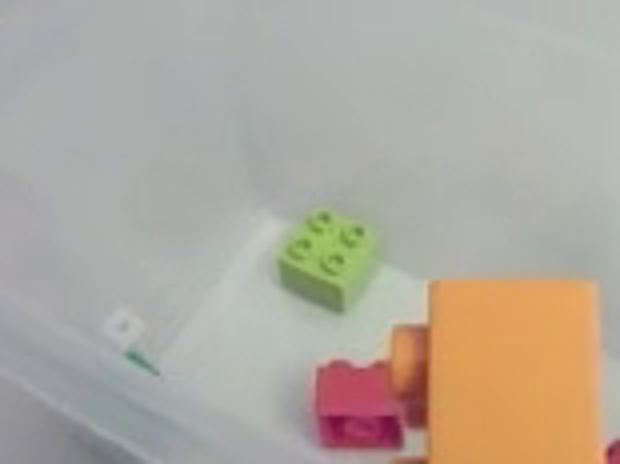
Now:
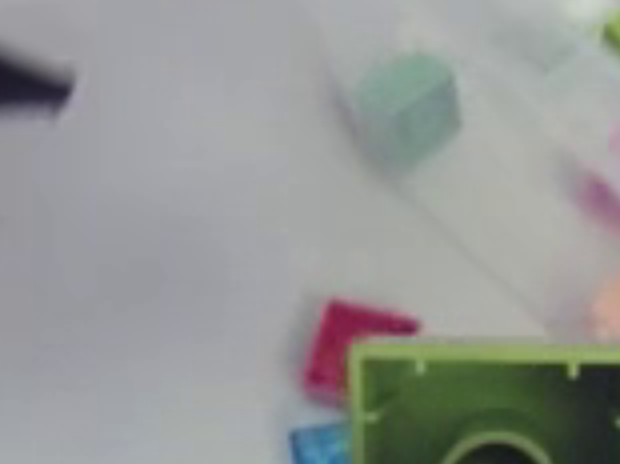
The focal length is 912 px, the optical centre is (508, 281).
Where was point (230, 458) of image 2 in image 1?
out of view
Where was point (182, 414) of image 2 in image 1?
out of view
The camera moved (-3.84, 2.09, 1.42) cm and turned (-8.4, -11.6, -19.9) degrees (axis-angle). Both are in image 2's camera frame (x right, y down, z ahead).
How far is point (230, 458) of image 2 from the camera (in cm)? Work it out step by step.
Match in image 1: out of view, so can't triangulate
Estimated depth ≈ 29.2 cm
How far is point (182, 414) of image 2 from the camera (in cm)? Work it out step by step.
Match in image 1: out of view, so can't triangulate
Estimated depth ≈ 29.8 cm
